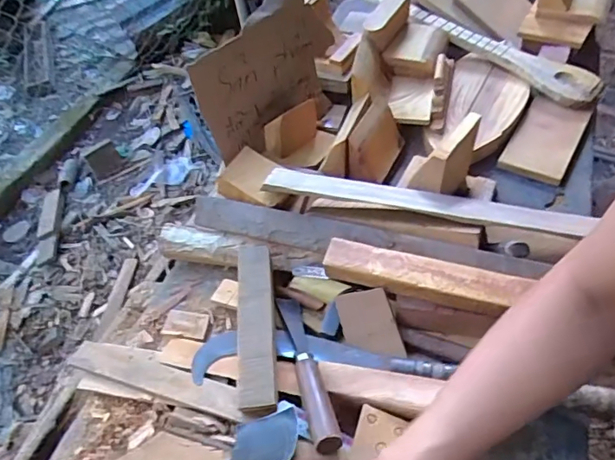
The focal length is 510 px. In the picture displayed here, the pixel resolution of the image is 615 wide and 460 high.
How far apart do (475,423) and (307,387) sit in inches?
11.55

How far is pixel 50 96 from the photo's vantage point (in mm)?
2194

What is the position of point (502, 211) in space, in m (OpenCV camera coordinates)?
(0.306, -0.029, 0.795)

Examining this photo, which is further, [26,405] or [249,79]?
[26,405]

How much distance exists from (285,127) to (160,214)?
34.33 inches

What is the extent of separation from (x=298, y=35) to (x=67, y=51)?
1.928 m

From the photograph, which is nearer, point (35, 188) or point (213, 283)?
point (213, 283)

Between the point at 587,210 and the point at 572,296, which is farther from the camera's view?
the point at 587,210

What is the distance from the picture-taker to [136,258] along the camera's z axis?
63.30 inches

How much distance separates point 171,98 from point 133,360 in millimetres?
1598

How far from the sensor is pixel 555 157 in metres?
0.978

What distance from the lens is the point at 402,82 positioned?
3.562 feet

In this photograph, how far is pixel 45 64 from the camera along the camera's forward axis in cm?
246.2

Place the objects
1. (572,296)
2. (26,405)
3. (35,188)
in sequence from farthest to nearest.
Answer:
(35,188) → (26,405) → (572,296)

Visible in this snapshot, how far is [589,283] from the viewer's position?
34.8cm

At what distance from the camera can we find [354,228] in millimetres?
773

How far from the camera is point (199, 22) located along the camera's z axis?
226.0cm

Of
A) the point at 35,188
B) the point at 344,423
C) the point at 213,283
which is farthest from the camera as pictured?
the point at 35,188

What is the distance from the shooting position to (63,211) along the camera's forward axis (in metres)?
1.709

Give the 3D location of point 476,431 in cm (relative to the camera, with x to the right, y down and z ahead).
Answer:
(12.4, 14.8, 37.2)

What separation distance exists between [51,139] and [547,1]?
171.2 cm

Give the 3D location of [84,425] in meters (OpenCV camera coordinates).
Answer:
(-0.299, 0.263, 0.681)

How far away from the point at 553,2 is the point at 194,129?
50.74 inches
